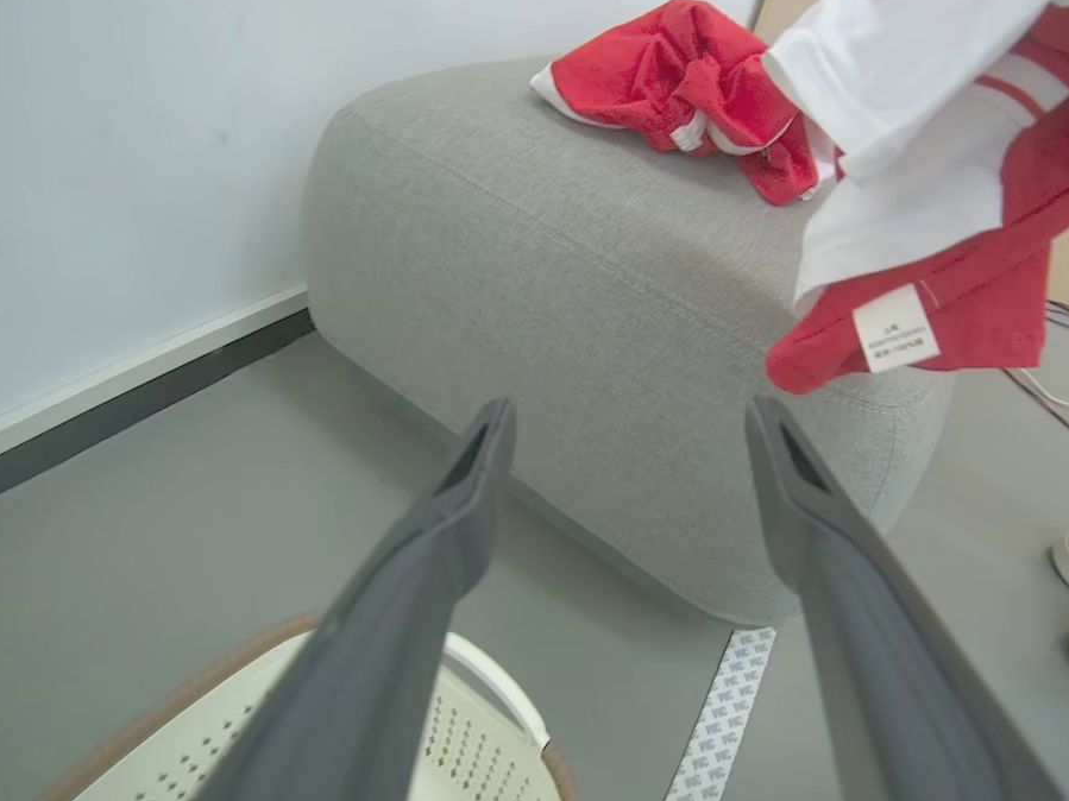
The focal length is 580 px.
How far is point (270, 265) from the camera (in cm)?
60.6
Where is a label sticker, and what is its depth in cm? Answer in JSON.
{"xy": [899, 341], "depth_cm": 26.3}
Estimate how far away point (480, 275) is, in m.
0.429
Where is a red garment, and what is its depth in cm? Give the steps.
Position in the image: (666, 80)
Opposite edges: (672, 149), (730, 19)
Apparent span = sqrt((730 - 672)^2 + (149 - 19)^2) = 142 px
True span ≈ 10.8 cm
Depth = focal length * true span / apparent span = 580 * 10.8 / 142 = 44.1 cm
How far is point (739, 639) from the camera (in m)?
0.568
